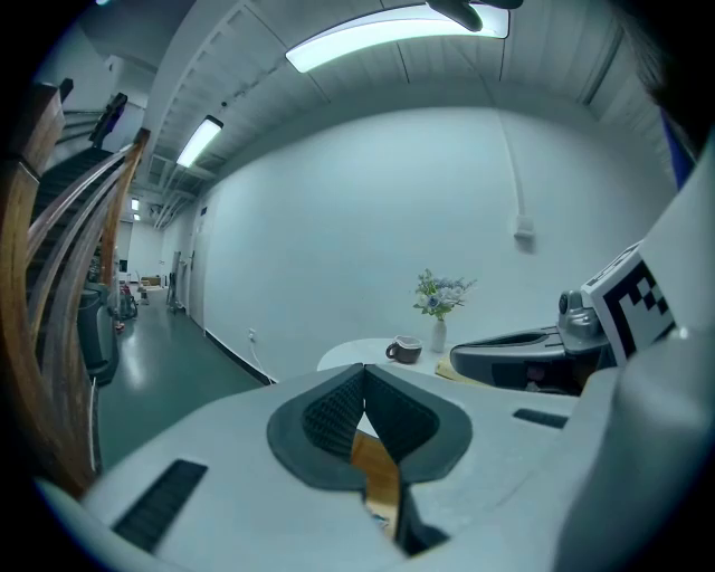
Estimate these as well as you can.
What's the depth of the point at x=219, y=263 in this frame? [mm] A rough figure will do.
I'd say 1556 mm.
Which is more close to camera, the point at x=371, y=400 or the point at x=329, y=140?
The point at x=371, y=400 sits closer.
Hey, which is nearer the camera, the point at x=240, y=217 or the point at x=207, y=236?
That's the point at x=240, y=217.
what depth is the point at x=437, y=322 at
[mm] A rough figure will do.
Approximately 629 mm.
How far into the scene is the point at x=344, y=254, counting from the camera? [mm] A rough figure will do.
The point at x=344, y=254 sits about 942 mm away.
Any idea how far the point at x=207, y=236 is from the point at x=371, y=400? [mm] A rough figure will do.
Somewhere around 2774 mm.
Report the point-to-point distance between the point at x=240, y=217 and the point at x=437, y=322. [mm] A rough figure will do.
Somewhere around 1879 mm.
